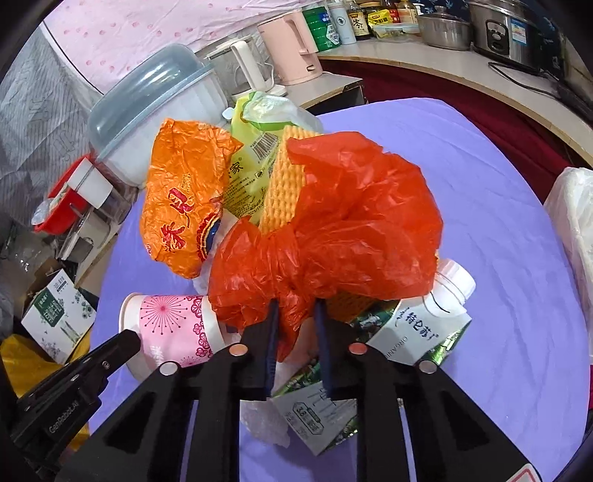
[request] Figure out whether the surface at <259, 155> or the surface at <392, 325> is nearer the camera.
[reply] the surface at <392, 325>
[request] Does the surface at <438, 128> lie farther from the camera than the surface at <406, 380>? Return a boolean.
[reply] true
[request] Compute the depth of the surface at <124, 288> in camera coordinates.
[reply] roughly 28.1 cm
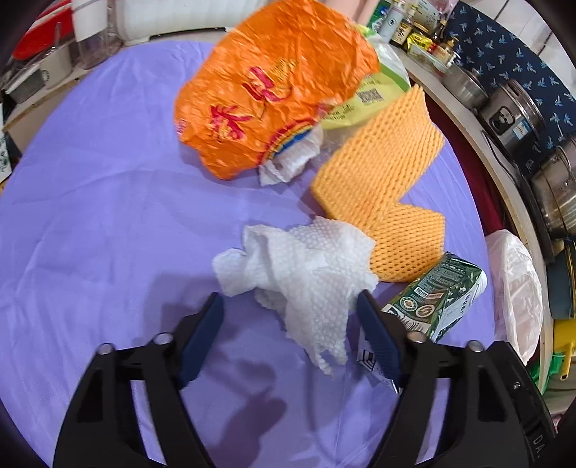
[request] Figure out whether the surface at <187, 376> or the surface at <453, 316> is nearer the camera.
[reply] the surface at <187, 376>
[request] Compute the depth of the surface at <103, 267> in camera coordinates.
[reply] roughly 10.7 cm
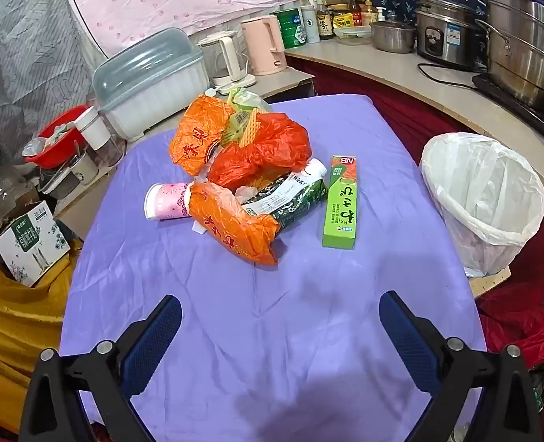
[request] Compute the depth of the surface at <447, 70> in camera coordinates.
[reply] roughly 52.9 cm
